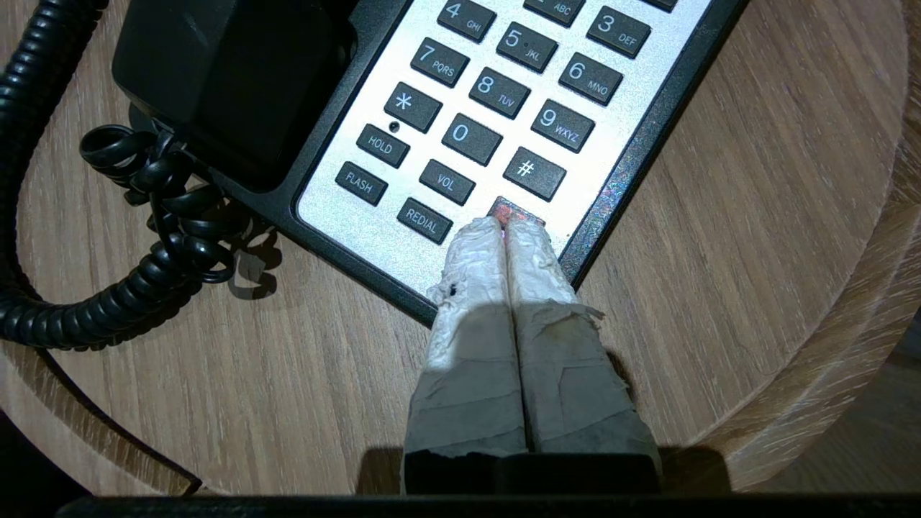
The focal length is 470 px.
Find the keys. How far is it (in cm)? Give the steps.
Location: (503, 94)
Opposite edges: (476, 81), (522, 104)
Apparent size = √((522 - 476)² + (104 - 81)²) = 51 px
Real size ≈ 1.5 cm
Depth = focal length × real size / apparent size = 470 × 1.5 / 51 = 13.8 cm
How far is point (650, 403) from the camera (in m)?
0.143
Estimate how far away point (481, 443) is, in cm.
6.8
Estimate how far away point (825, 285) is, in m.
0.148
